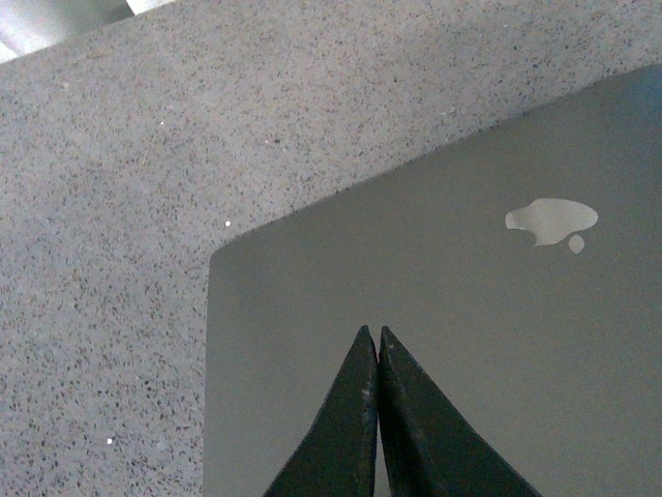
distance from camera to the lid located at (455, 342): 21.4 centimetres.
lens-to-pale apple logo located at (550, 221) distance: 23.0 centimetres.
additional distance the spot at pixel (149, 76) beyond the spot at pixel (630, 463): 12.2 centimetres.
